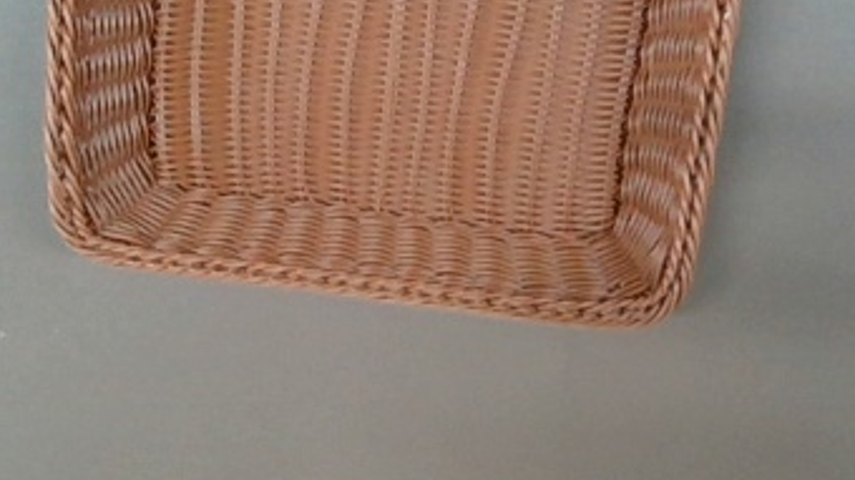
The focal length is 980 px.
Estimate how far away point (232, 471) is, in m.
0.612
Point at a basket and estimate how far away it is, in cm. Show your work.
Location: (383, 51)
Opposite edges: (52, 11), (723, 97)
Size in pixels = √((723 - 52)² + (97 - 11)²) = 676 px
Real size ≈ 34.2 cm
Depth = focal length × real size / size in pixels = 980 × 34.2 / 676 = 49.6 cm
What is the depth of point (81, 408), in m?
0.605
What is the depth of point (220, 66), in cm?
55.2
